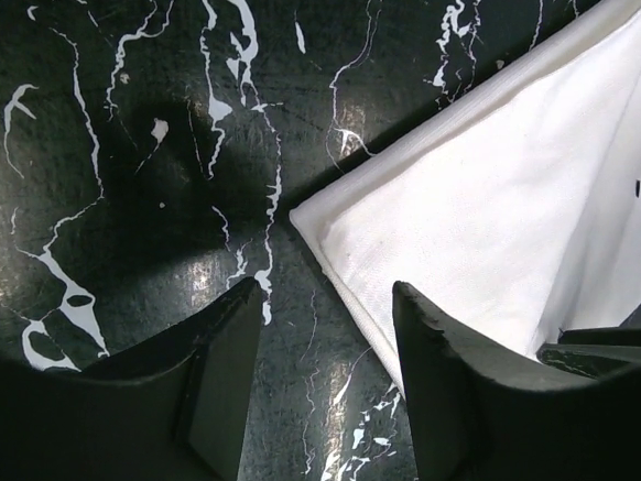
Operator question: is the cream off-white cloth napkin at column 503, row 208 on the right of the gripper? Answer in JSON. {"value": true}
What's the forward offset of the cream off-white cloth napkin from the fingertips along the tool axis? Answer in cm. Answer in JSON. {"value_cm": 7.4}
